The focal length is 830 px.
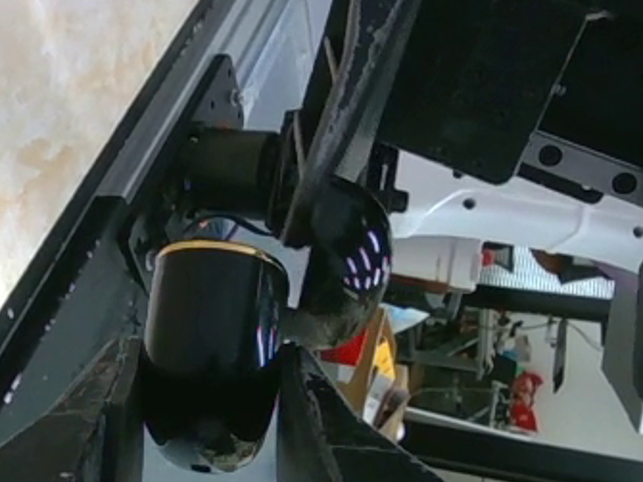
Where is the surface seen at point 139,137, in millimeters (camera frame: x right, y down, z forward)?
(-117, -66, 520)

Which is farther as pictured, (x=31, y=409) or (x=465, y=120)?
(x=31, y=409)

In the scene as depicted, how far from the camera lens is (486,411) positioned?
6200 mm

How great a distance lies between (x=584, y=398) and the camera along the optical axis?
580.4cm

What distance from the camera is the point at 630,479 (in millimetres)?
4487

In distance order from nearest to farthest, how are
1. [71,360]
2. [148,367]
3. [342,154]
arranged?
[148,367] < [342,154] < [71,360]

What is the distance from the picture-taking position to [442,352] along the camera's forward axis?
6592 millimetres

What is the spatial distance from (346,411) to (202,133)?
0.479 metres

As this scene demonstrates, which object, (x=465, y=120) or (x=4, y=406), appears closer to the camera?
(x=465, y=120)

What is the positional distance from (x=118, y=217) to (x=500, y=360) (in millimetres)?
6522

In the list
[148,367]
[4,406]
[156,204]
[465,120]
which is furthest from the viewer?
[156,204]

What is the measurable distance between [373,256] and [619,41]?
0.092m

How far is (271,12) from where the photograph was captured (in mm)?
737

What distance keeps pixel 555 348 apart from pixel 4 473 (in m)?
6.772

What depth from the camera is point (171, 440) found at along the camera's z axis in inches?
5.00

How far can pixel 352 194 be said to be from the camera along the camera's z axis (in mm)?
179

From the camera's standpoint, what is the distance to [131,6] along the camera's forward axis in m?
0.494

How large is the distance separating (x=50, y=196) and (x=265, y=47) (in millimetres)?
347

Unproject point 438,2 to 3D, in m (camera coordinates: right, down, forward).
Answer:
(0.029, -0.061, 0.219)

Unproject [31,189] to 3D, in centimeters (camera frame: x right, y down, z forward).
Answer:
(-14.8, -2.6, 40.8)

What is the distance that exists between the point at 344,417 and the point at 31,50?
34.4 cm

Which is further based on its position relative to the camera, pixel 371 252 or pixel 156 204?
pixel 156 204

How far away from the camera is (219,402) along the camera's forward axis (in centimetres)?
12.3
